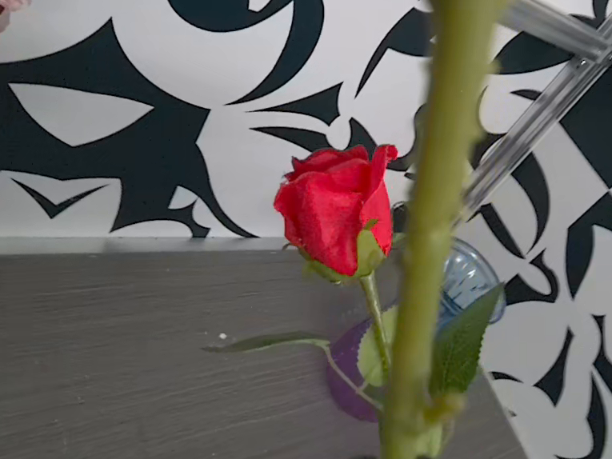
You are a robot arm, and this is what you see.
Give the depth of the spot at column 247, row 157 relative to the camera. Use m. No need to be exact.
0.66 meters.
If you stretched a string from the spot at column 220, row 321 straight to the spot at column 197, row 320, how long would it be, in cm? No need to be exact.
3 centimeters.
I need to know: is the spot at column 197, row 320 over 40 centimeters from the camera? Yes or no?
Yes.
